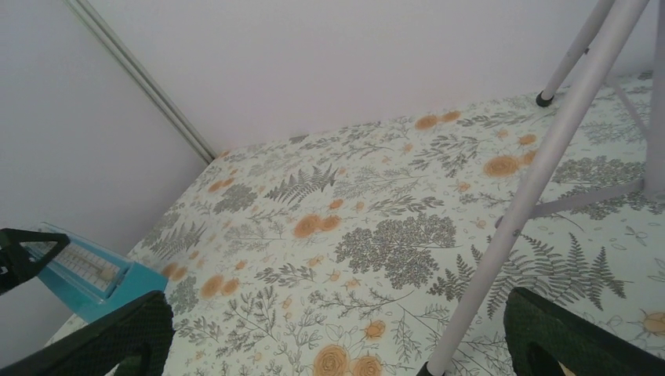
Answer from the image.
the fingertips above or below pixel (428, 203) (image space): Below.
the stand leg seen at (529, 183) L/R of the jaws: Right.
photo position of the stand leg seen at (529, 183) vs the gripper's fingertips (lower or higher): Higher.
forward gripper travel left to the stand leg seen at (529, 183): 11.3 centimetres.
